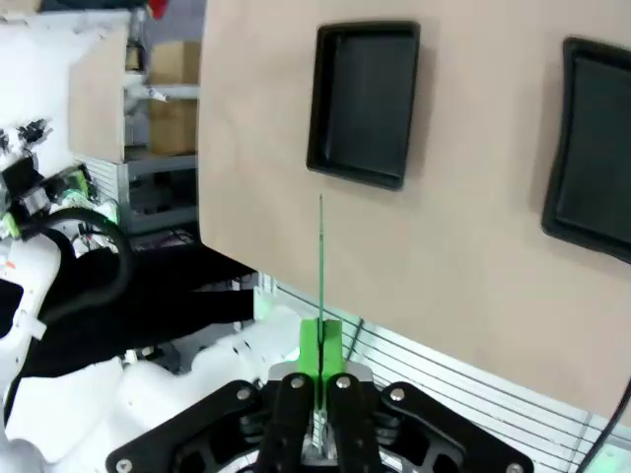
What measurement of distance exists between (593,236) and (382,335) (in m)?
0.44

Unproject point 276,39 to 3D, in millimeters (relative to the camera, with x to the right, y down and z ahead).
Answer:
(-60, -309, 466)

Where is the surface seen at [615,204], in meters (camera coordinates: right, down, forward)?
(0.288, -0.040, 0.250)

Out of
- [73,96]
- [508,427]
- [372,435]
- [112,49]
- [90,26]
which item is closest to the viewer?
[372,435]

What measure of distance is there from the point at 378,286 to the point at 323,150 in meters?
0.19

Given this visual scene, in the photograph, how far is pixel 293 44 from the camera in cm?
44.9

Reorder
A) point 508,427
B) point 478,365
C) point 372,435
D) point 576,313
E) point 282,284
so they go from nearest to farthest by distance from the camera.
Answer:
point 372,435
point 576,313
point 478,365
point 508,427
point 282,284

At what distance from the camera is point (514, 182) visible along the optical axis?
0.32 meters

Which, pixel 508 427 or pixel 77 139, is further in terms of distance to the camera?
pixel 77 139

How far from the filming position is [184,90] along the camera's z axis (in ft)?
4.59

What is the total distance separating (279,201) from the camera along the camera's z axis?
1.754 feet

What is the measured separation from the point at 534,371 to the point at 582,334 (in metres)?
0.07

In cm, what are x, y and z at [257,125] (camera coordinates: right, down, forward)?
(-9.3, -18.9, 53.0)

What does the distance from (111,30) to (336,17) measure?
2949mm

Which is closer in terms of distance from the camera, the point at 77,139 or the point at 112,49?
the point at 112,49

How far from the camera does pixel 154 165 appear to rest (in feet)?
4.89

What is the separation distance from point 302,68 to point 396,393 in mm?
459

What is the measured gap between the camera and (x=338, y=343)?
0.13 m

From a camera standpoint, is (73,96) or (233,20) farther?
(73,96)

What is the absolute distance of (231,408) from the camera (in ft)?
0.31

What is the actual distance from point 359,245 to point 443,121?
0.632 ft

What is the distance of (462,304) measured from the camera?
385mm

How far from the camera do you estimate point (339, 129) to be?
435 mm
